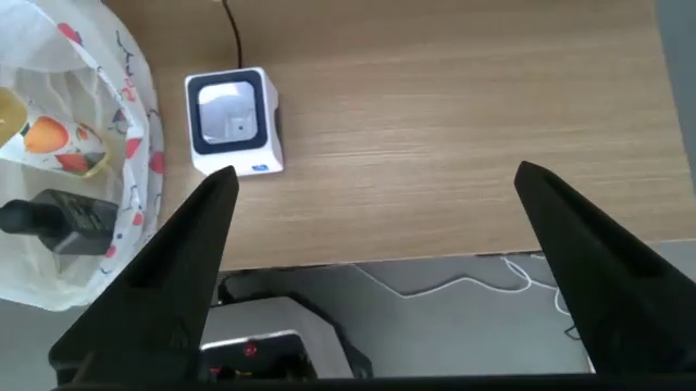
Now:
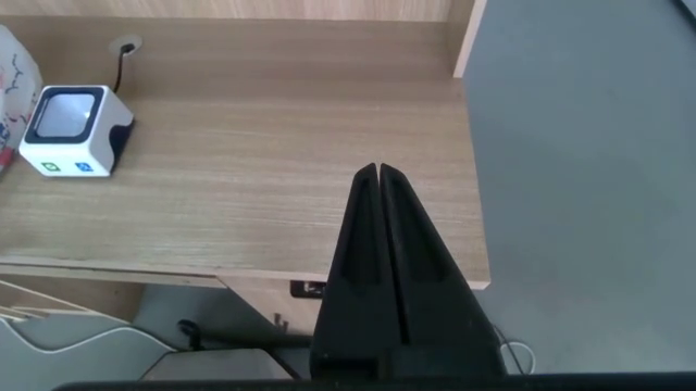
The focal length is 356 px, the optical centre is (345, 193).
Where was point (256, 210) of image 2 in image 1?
[454, 189]
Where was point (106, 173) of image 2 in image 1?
[280, 168]
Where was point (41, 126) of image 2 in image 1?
[204, 129]
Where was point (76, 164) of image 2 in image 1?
[253, 167]
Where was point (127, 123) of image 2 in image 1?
[277, 102]
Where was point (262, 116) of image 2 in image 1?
[425, 72]
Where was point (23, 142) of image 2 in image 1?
[194, 153]
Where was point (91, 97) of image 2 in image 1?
[248, 85]
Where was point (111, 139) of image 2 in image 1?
[276, 129]
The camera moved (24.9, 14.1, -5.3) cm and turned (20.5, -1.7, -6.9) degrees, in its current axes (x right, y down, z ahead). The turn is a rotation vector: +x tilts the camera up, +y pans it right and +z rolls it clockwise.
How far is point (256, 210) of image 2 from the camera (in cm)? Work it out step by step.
Match in image 1: (454, 189)
Lens distortion: small
With the camera's turn undone = (454, 189) rotated by (-20.5, 1.7, 6.9) degrees = (465, 337)
Disparity in x = 465 − 256 = 209 px
Pixels from centre = 465 − 345 = 120 px
Depth = (focal length × move right − pixels from centre × move ahead) ÷ disparity = (356 × 24.9 − 120 × (-5.3)) ÷ 209 = (8864.4 − (-636)) ÷ 209 = 9500.4 ÷ 209 = 45.5 cm
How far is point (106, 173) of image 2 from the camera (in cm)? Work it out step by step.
Match in image 1: (280, 168)
Lens distortion: small
With the camera's turn undone = (280, 168) rotated by (-20.5, 1.7, 6.9) degrees = (284, 290)
Disparity in x = 284 − 106 = 178 px
Pixels from centre = 284 − 345 = -61 px
Depth = (focal length × move right − pixels from centre × move ahead) ÷ disparity = (356 × 24.9 − (-61) × (-5.3)) ÷ 178 = (8864.4 − 323.3) ÷ 178 = 8541.1 ÷ 178 = 48.0 cm
